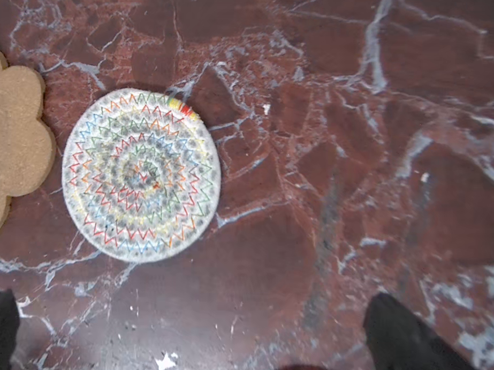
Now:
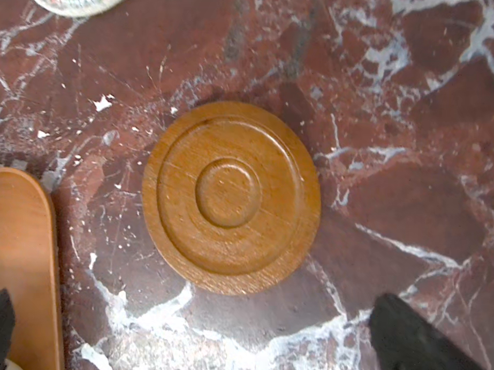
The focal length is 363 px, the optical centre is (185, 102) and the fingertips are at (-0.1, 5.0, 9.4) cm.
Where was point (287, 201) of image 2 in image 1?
out of view
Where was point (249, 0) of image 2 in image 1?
[331, 261]
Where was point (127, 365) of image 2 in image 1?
out of view
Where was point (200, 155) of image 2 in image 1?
out of view
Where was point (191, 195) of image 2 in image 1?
out of view
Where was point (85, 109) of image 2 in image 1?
[145, 367]
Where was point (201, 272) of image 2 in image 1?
out of view
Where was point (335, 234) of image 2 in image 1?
out of view
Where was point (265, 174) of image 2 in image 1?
out of view
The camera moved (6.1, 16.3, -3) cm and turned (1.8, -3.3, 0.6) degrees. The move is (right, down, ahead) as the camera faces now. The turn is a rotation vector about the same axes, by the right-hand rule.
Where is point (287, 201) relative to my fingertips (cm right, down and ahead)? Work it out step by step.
In image 1: out of view, so can't triangulate
Depth by eye ≈ 21.9 cm
Right of the camera ≈ 6.1 cm
Down from the camera ≈ 5.6 cm
Offset = (right, down, depth) - fingertips = (6.1, 5.6, 21.9) - (-0.1, 5.0, 9.4) = (6.2, 0.6, 12.5) cm
Between the fingers? no
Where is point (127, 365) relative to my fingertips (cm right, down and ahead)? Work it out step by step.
In image 1: out of view, so can't triangulate
Depth by eye ≈ 23.3 cm
Right of the camera ≈ -3.7 cm
Down from the camera ≈ 15.8 cm
Offset = (right, down, depth) - fingertips = (-3.7, 15.8, 23.3) - (-0.1, 5.0, 9.4) = (-3.6, 10.8, 13.9) cm
Between the fingers? no
